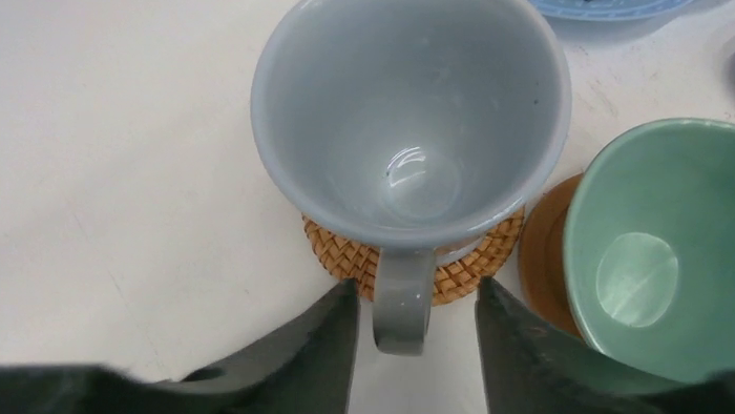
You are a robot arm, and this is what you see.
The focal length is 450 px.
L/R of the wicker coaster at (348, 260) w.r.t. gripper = Left.
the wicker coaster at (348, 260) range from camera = 20.8 centimeters.
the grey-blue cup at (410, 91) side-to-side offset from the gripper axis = Left 0.3 centimeters.
